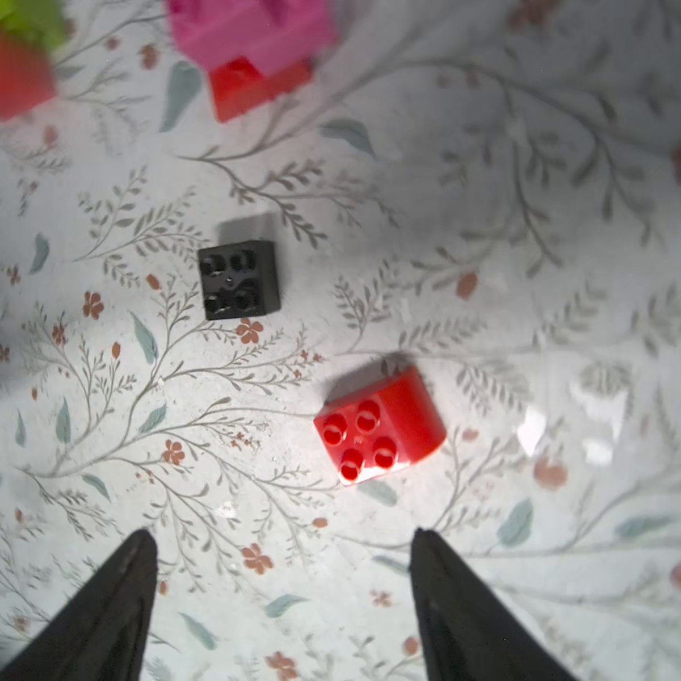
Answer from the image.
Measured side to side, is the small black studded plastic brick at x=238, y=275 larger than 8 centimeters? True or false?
false
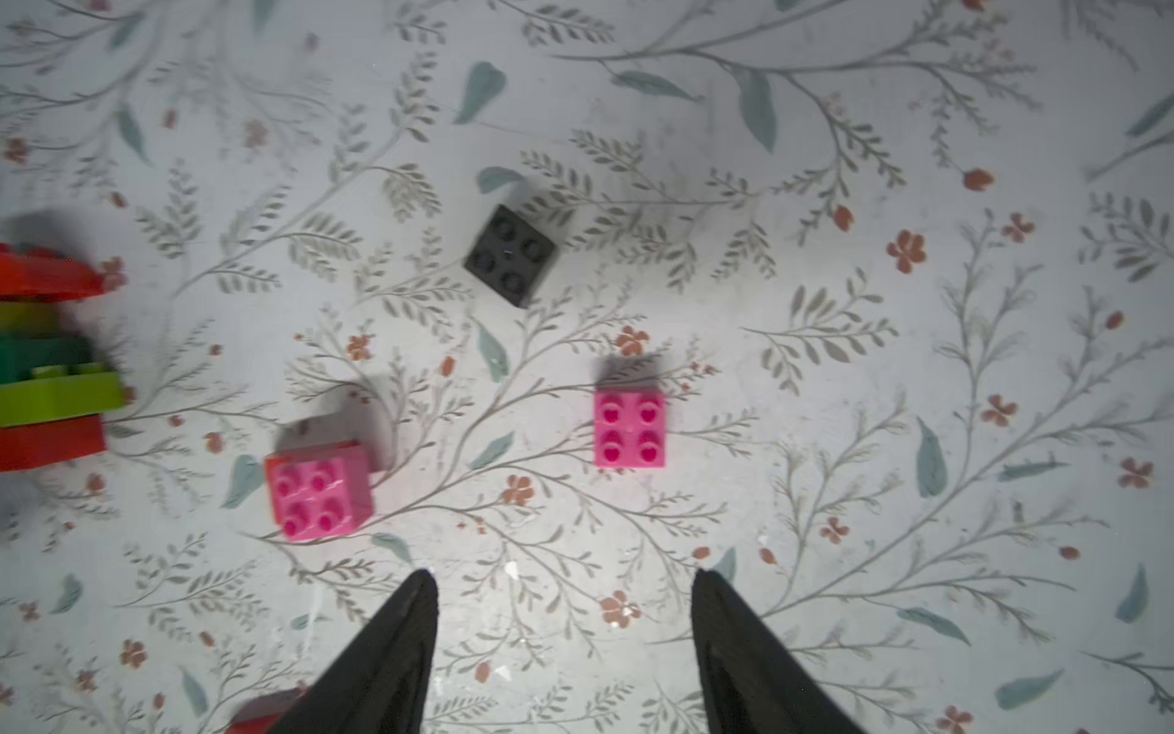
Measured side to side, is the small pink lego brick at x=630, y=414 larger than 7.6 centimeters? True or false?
false
